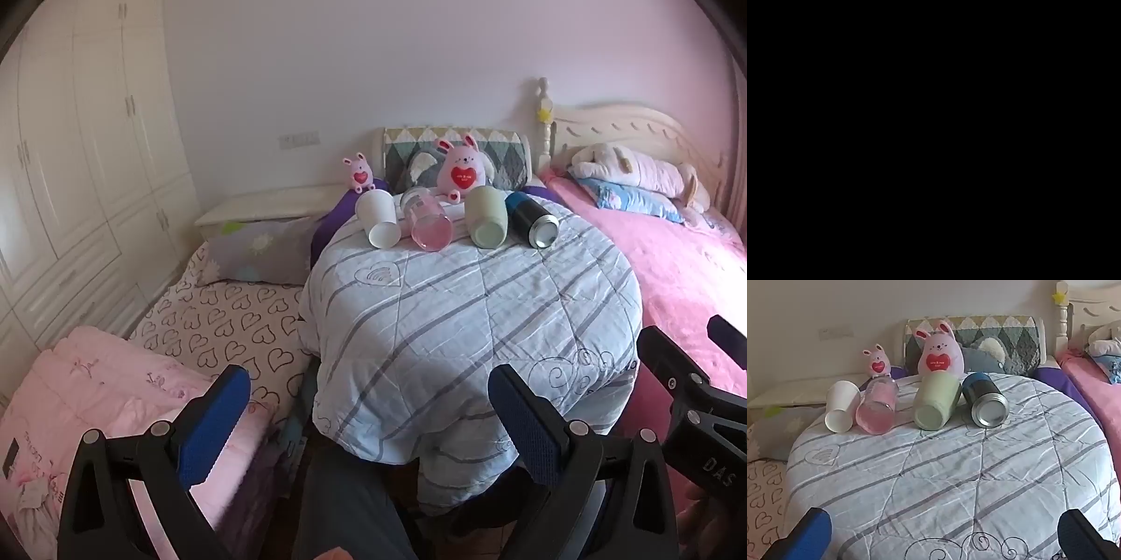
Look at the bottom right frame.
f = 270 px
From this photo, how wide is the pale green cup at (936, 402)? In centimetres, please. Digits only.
7.1

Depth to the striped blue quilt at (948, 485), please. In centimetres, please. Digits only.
33.5

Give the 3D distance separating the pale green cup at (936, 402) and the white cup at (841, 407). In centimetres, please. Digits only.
17.6

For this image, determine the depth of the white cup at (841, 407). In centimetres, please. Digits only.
46.8

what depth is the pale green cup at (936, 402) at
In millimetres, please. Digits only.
443

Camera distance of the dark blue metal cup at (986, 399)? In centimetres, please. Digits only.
43.2

